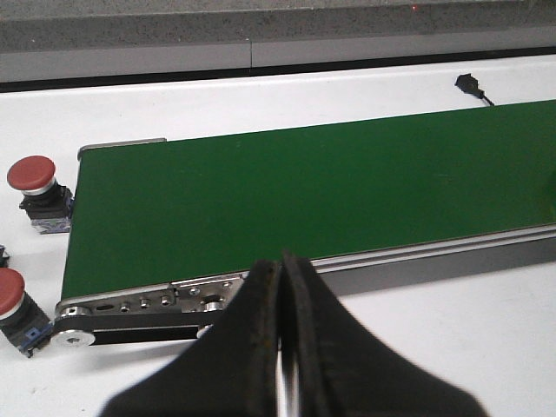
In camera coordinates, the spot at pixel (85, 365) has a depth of 34 cm.
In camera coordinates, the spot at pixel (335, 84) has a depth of 58 cm.
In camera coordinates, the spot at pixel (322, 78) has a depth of 59 cm.
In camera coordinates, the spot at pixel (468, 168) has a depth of 39 cm.
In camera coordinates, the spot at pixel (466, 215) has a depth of 36 cm.
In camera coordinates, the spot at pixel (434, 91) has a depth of 58 cm.
